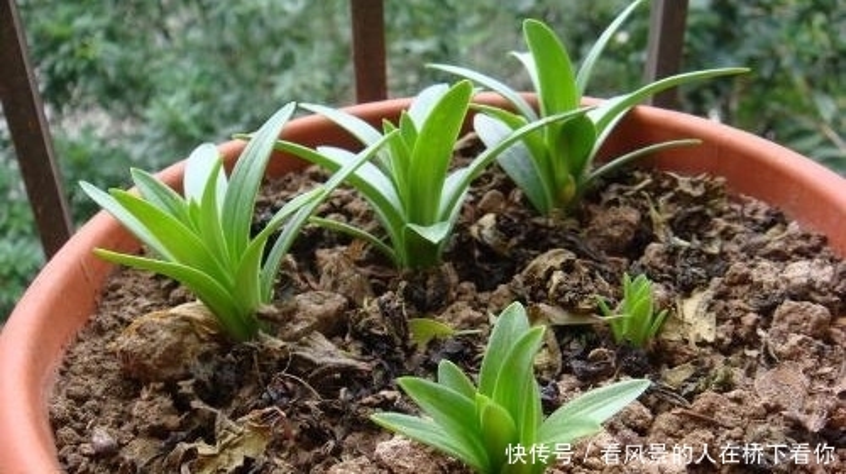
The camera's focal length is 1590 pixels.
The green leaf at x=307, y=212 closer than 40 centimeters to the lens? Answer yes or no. No.
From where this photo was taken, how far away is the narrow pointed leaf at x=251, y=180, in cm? Approx. 52.6 centimeters.
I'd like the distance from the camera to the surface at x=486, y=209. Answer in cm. Approx. 60.4 centimeters.
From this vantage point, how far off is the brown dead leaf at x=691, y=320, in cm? Approx. 54.8 centimeters.
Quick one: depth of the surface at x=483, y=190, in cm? Approx. 61.7 centimeters.
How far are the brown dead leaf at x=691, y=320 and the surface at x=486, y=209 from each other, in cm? Approx. 9.7 centimeters.
